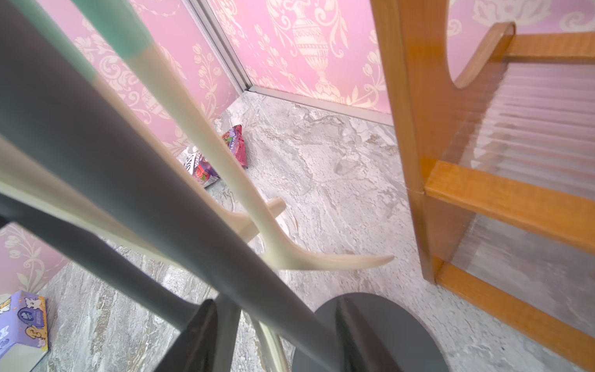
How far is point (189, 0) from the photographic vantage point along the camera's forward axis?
573mm

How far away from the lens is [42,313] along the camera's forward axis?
0.462 metres

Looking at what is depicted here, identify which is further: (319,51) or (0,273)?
(0,273)

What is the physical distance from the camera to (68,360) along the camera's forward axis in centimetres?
39.5

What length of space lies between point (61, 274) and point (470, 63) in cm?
75.6

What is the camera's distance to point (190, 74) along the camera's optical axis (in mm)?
649

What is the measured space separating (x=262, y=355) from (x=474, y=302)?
21.4 centimetres

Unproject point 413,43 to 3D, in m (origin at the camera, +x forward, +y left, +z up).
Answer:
(0.106, -0.046, 0.054)

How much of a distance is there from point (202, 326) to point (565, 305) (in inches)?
11.62

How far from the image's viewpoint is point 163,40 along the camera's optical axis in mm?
578

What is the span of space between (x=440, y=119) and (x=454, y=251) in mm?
184

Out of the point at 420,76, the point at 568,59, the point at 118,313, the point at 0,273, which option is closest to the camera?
the point at 420,76

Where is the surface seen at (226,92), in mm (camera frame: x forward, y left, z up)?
(735, 209, 258)

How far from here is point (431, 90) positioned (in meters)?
0.132

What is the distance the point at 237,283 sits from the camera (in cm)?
9.4

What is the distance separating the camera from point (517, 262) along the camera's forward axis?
0.875ft

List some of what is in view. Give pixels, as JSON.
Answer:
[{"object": "pole", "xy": [149, 194]}]

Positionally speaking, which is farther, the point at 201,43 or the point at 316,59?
the point at 201,43
